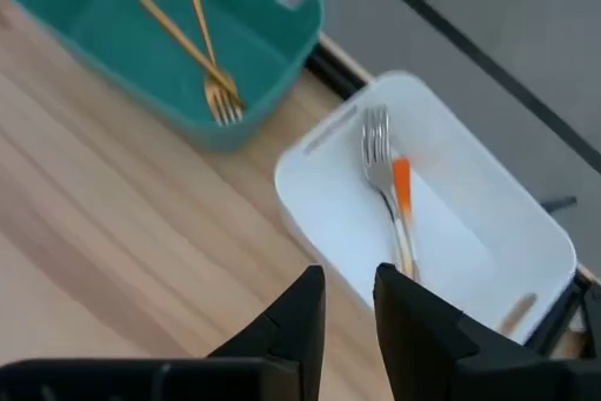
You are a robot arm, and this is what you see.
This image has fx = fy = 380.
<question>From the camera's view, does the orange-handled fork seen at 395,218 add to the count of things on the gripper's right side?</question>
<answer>yes</answer>
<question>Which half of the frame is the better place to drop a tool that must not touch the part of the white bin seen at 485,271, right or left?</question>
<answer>left</answer>
